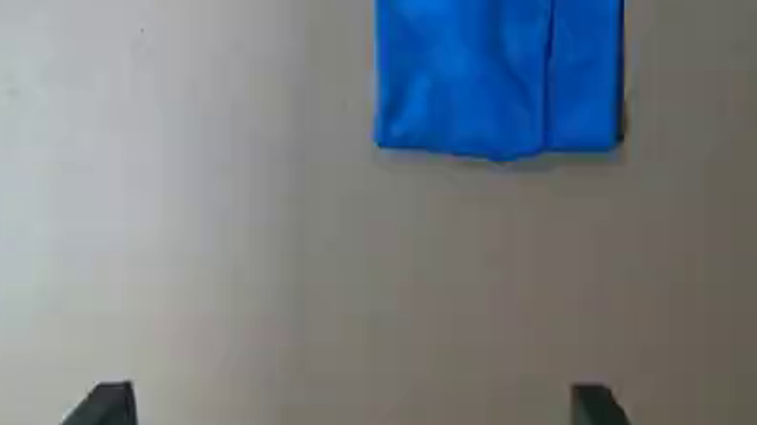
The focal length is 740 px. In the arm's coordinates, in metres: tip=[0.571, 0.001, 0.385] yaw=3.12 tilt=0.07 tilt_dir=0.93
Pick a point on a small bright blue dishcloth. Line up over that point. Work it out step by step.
Small bright blue dishcloth: pixel (499, 31)
Spot straight below the gripper: (409, 122)
Offset right in the picture ~ 0.062 m
Offset up in the picture ~ 0.063 m
Picture right, in the arm's axes = (cos(yaw), sin(yaw)) = (cos(3.12), sin(3.12)) = (-1.000, 0.022)
Picture up, in the arm's axes = (-sin(yaw), cos(yaw)) = (-0.022, -1.000)
Move = offset right * picture right + offset up * picture up = 0.062 * (-1.000, 0.022) + 0.063 * (-0.022, -1.000) = (-0.063, -0.062) m
Goal = tip + move = (0.571, 0.001) + (-0.063, -0.062) = (0.508, -0.061) m
Distance to move = sqrt((-0.063)**2 + (-0.062)**2) = 0.088 m
Lined up already (within 0.02 m)? 0.088 >= 0.02, so no
